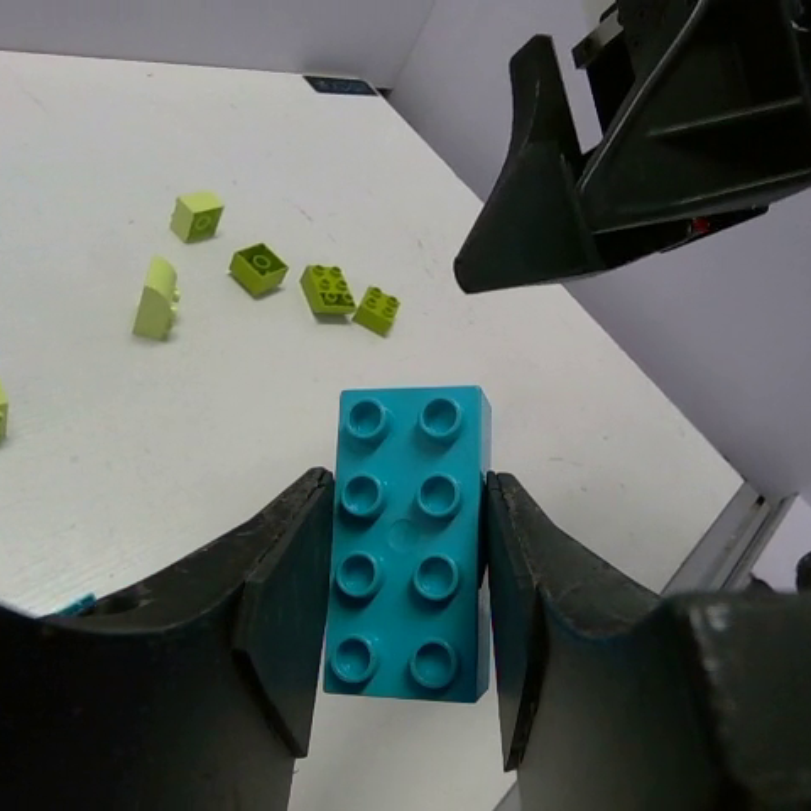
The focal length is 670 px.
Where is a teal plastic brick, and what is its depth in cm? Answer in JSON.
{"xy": [408, 620], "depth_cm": 12.8}
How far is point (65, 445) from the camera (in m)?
0.386
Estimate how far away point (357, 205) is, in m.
0.690
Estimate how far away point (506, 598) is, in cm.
9.9
